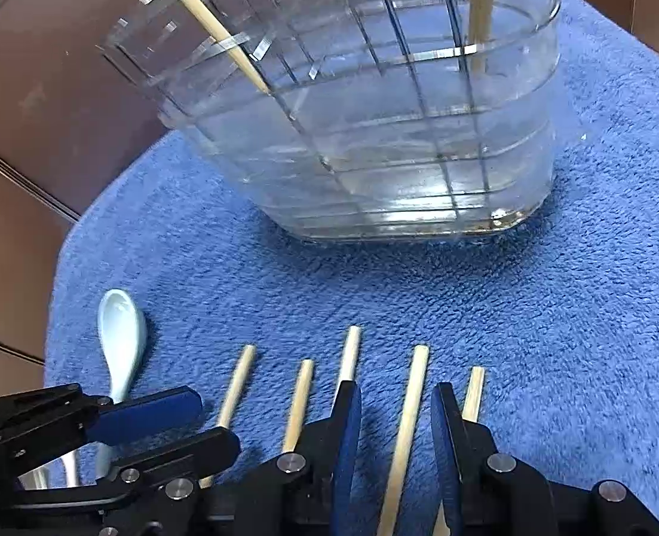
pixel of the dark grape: Not in the image
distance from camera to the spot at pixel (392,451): 0.123 m
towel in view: Yes
